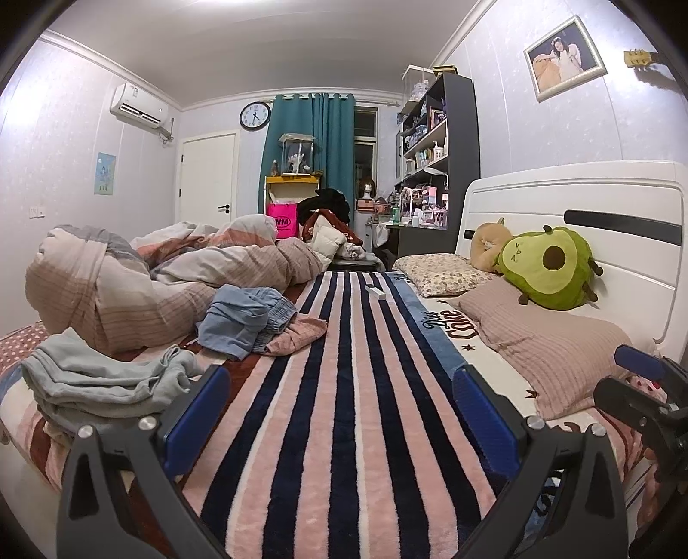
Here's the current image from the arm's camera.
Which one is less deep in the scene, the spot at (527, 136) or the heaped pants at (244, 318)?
the heaped pants at (244, 318)
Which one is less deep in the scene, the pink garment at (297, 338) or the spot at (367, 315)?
the pink garment at (297, 338)
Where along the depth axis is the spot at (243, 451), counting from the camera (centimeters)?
28.7 cm
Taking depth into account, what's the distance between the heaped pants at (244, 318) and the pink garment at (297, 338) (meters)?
0.131 m
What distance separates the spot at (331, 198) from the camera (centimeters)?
223.8 cm
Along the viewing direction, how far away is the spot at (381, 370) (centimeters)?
52.9 cm
